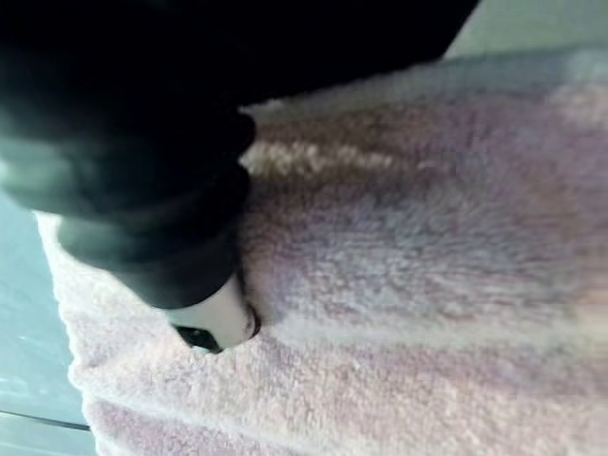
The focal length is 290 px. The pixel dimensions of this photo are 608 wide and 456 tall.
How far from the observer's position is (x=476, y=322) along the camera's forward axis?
0.307 ft

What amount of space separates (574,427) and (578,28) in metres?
0.139

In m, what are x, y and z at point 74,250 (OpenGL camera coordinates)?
(-0.056, -0.003, -0.071)

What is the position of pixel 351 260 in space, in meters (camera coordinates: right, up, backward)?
(0.019, -0.008, -0.102)

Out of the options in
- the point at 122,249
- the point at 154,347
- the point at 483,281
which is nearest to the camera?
the point at 122,249

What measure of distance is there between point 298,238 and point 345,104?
0.049m

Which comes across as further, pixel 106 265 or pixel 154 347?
pixel 154 347

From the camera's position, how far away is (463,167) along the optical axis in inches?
3.63

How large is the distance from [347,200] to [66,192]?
0.079 meters

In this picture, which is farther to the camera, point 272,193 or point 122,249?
point 272,193

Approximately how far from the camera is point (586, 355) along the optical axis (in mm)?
86

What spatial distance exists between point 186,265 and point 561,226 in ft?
0.365

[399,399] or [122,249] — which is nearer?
[122,249]

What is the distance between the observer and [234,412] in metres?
0.112

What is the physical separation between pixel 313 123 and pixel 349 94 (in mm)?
15

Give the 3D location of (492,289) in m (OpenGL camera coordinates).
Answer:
(0.062, -0.016, -0.091)

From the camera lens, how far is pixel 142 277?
0.080 metres

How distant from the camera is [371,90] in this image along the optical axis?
9.6cm

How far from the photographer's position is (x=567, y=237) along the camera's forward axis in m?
0.085

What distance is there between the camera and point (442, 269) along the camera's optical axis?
0.094 metres

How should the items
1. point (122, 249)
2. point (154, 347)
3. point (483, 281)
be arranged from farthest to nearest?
point (154, 347), point (483, 281), point (122, 249)

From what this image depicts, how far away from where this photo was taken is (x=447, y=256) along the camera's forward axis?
0.094 metres

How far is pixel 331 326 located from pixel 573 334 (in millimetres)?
74
